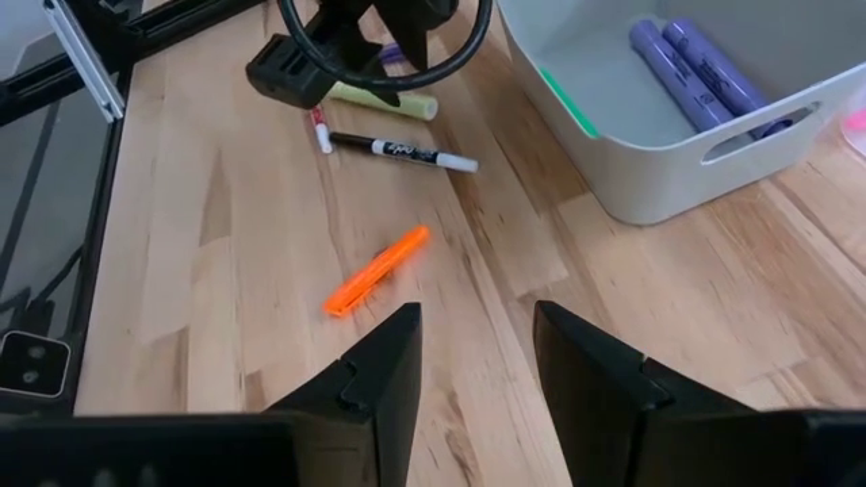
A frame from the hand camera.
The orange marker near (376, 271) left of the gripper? yes
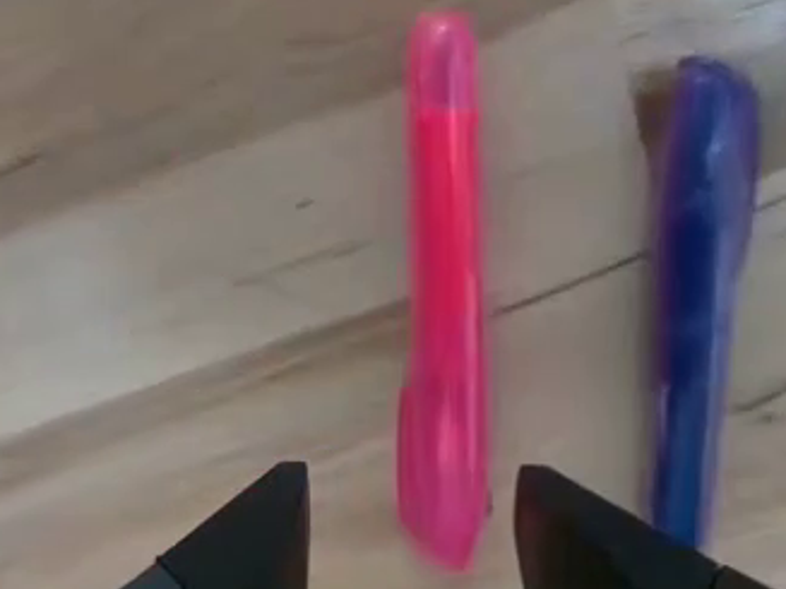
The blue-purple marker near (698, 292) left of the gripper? no
